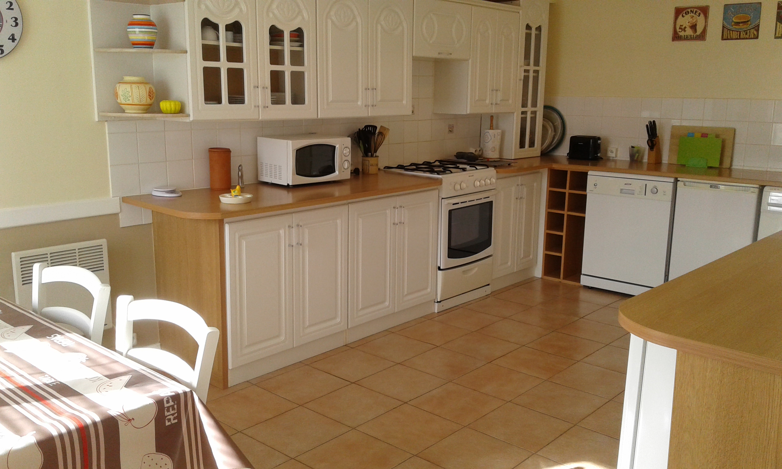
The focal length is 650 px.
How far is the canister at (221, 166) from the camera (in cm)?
349.8
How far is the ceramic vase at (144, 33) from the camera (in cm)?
306.7
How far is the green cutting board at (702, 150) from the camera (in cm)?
466.3
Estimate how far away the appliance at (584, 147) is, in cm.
525.0
